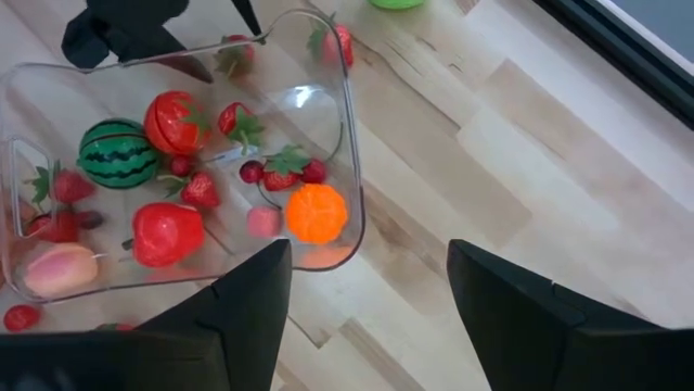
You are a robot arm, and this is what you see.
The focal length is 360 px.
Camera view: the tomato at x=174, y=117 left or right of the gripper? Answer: left
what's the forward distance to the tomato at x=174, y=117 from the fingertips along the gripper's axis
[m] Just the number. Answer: 0.198
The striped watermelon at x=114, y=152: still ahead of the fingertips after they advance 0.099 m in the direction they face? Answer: yes
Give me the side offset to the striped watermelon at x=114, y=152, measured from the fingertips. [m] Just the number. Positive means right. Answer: -0.201
